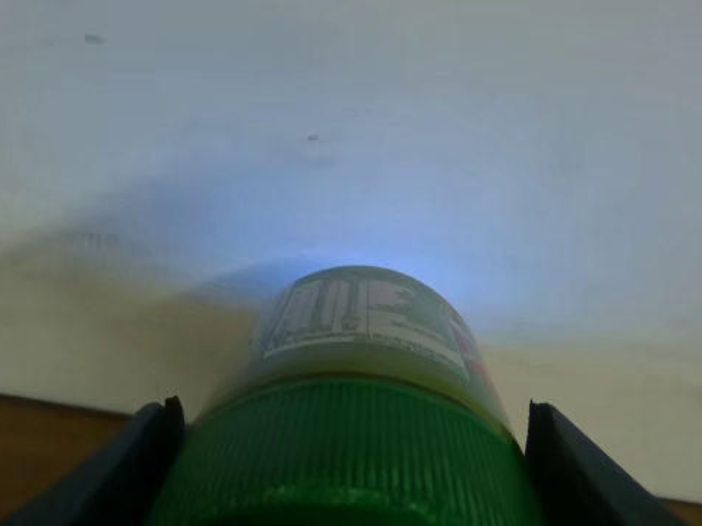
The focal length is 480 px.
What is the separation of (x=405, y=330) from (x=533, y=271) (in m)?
0.101

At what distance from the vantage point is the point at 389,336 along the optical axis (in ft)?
0.298

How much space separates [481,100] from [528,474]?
0.106 m

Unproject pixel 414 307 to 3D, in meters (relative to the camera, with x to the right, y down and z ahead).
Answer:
(0.015, 0.010, 0.111)

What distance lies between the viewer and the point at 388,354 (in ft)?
0.281

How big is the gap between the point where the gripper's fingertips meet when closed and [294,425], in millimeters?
27

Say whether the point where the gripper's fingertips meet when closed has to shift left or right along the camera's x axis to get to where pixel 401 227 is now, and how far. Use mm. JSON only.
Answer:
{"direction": "right", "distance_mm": 21}

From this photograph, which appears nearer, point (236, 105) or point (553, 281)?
point (236, 105)

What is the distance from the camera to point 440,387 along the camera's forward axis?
0.269ft

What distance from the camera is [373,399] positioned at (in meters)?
0.074

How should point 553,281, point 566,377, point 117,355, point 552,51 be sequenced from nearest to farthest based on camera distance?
point 552,51 → point 553,281 → point 566,377 → point 117,355

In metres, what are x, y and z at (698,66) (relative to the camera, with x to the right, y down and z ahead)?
(0.091, -0.052, 0.126)

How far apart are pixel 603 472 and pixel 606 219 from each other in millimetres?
115

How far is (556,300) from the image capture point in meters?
0.186

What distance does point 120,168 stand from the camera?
172mm

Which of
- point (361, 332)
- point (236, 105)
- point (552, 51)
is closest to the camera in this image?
point (361, 332)

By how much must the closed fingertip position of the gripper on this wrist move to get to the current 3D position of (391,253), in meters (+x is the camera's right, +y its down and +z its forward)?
(0.018, -0.038, 0.087)

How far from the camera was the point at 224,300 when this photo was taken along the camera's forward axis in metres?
0.212

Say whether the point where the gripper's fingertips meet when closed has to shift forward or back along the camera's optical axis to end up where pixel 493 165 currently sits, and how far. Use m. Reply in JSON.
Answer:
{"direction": "forward", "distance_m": 0.057}

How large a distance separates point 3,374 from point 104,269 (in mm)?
145

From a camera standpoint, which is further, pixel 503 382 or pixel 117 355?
pixel 117 355

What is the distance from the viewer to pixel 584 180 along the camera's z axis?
151 mm

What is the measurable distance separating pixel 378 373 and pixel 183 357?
193 millimetres

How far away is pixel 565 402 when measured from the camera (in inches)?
8.94

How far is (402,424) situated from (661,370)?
182 mm

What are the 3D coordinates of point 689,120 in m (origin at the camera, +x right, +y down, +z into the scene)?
(0.095, -0.040, 0.135)
